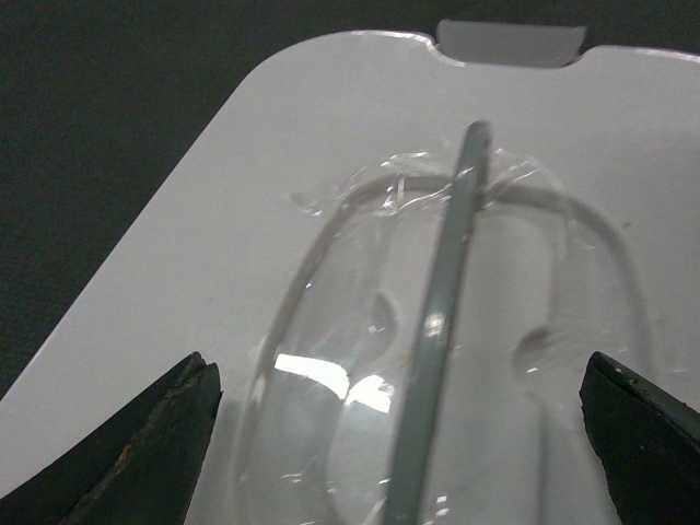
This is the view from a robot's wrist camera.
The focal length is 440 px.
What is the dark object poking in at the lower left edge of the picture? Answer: A gripper finger
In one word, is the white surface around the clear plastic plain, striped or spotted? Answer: Plain
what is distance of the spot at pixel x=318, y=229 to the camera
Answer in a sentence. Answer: Its depth is about 0.148 m.
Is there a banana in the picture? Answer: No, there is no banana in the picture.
